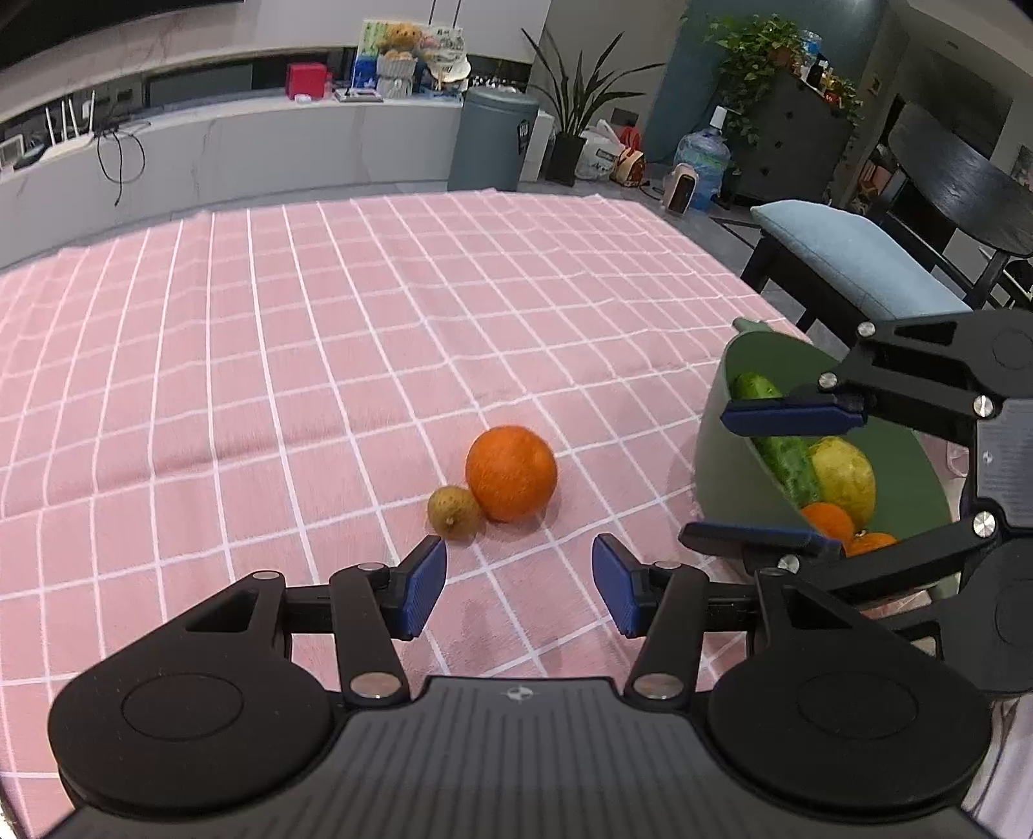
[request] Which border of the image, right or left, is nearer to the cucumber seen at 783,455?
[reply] Right
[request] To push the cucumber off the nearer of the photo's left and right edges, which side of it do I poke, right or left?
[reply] Left
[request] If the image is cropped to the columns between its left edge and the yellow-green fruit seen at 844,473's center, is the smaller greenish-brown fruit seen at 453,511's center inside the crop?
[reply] Yes
